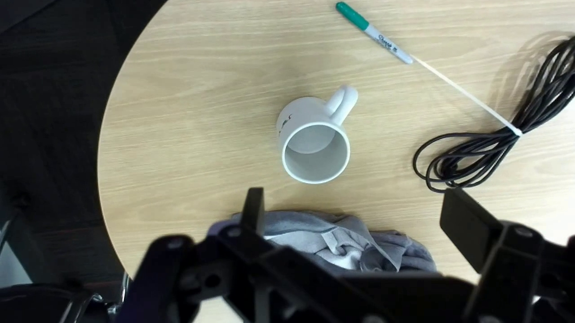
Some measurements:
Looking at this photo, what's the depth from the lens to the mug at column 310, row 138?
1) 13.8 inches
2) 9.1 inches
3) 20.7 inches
3)
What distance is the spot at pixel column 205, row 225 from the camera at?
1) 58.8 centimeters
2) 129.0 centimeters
1)
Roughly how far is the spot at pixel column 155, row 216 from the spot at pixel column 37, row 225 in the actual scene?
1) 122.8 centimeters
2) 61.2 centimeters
1)
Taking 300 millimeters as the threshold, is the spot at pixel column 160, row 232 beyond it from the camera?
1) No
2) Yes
2)
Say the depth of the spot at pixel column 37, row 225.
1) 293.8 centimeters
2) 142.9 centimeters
2)
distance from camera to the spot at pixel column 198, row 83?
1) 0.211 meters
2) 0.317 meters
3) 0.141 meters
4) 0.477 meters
4)
